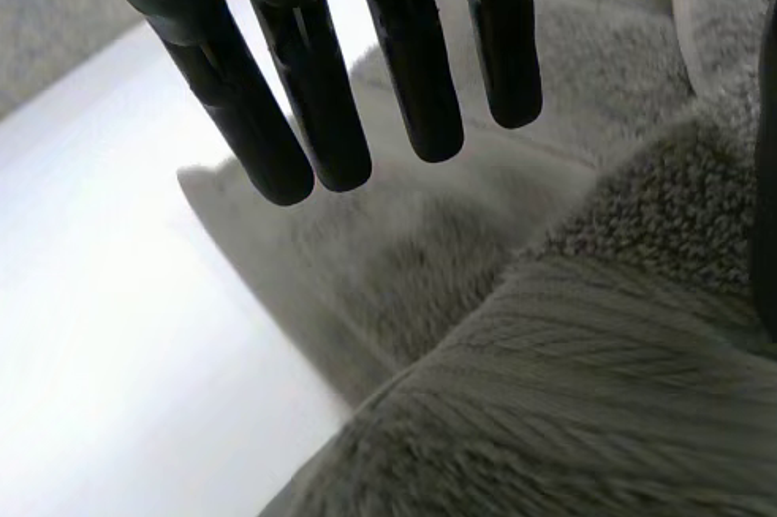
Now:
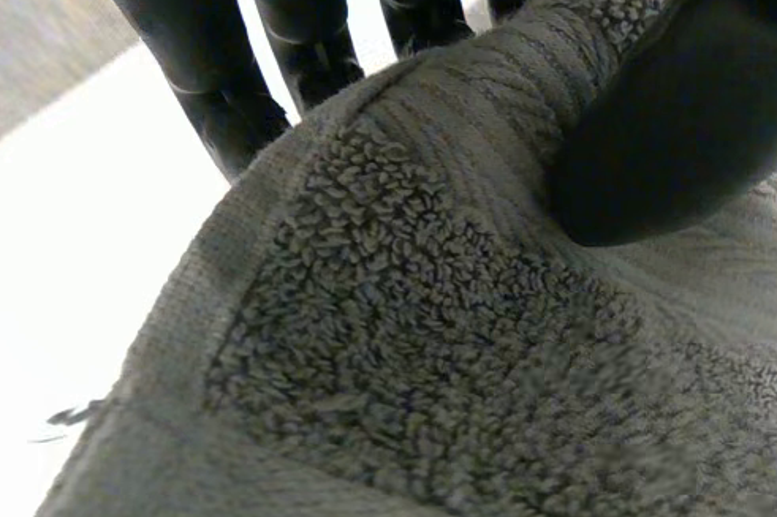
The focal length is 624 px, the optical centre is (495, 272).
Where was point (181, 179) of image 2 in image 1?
[100, 224]
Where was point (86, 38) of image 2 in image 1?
[5, 73]
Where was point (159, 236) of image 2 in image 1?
[75, 286]
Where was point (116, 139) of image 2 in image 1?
[33, 182]
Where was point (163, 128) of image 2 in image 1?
[84, 169]
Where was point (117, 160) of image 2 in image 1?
[34, 204]
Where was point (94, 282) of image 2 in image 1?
[2, 339]
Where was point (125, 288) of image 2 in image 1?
[37, 345]
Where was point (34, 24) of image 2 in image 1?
out of view
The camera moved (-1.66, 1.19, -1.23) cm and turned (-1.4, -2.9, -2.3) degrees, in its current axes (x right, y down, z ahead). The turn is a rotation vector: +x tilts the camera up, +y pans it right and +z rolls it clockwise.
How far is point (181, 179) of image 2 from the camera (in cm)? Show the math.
Same point in image 1: (100, 224)
Lens distortion: small
Without the rotation = (100, 224) rotated by (1.4, 2.9, 2.3) degrees = (144, 196)
Parallax in x = 144 - 181 = -37 px
Pixels from centre = 144 - 495 = -351 px
Depth = (focal length * move right - pixels from centre * move ahead) / parallax = (624 * (-1.66) - (-351) * (-1.23)) / (-37) = (-1035.84 - 431.73) / (-37) = -1467.57 / (-37) = 39.7 cm
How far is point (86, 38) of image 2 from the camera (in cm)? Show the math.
Same point in image 1: (5, 73)
Lens distortion: small
Without the rotation = (5, 73) rotated by (1.4, 2.9, 2.3) degrees = (59, 45)
Parallax in x = 59 - 86 = -27 px
Pixels from centre = 59 - 495 = -436 px
Depth = (focal length * move right - pixels from centre * move ahead) / parallax = (624 * (-1.66) - (-436) * (-1.23)) / (-27) = (-1035.84 - 536.28) / (-27) = -1572.12 / (-27) = 58.2 cm
